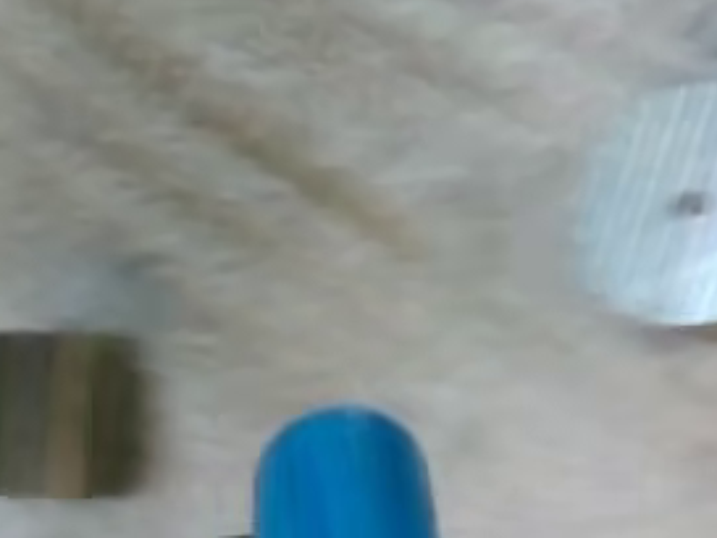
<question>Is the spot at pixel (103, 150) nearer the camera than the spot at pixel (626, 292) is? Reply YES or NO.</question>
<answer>NO</answer>
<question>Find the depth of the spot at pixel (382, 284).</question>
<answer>14.7in</answer>
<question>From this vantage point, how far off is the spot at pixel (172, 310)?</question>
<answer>15.9in</answer>
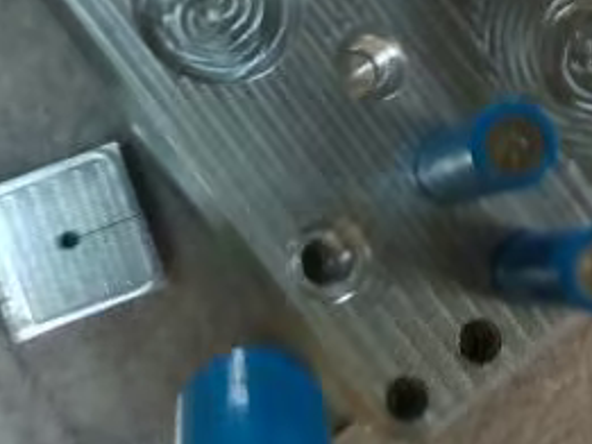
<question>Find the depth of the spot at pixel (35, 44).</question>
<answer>14.3in</answer>
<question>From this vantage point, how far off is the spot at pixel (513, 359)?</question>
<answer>12.9in</answer>
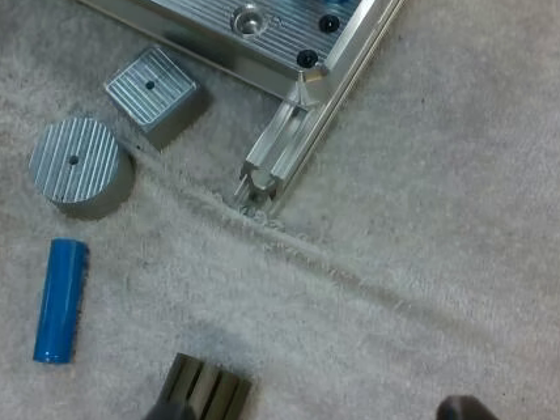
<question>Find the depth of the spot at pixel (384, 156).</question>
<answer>17.0in</answer>
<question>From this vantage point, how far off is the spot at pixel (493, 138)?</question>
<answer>16.9in</answer>
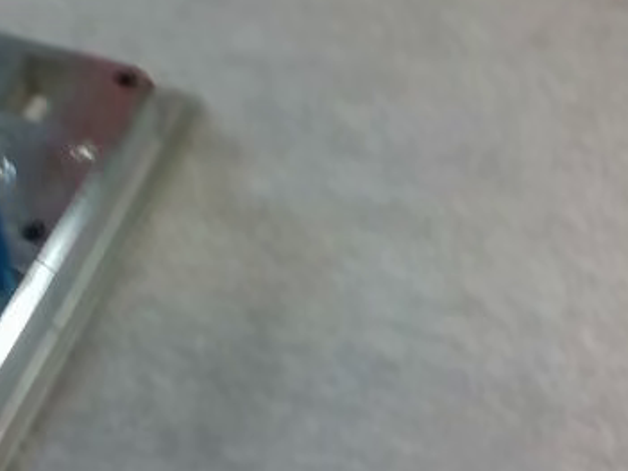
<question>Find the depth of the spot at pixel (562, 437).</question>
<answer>16.9in</answer>
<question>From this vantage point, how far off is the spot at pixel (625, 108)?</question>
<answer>22.1in</answer>
